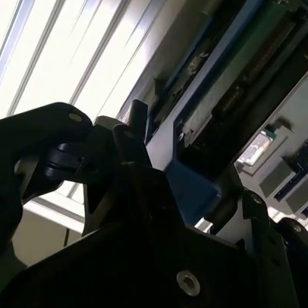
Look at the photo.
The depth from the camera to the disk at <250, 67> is 93 millimetres.
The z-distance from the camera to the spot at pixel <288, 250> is 102 millimetres.
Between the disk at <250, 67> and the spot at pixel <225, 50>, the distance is 32 millimetres.
